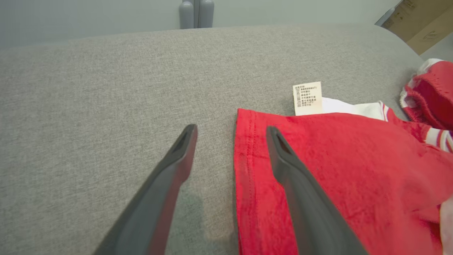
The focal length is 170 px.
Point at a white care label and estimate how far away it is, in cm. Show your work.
Position in the image: (307, 93)
Edges: (306, 83), (309, 114)
Span in pixels = √((309 − 306)² + (114 − 83)²) = 31 px
Actual span ≈ 2.9 cm
Distance from the camera = focal length × actual span / span in pixels = 170 × 2.9 / 31 = 15.9 cm
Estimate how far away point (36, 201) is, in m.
0.11
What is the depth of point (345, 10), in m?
0.66
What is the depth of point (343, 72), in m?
0.23
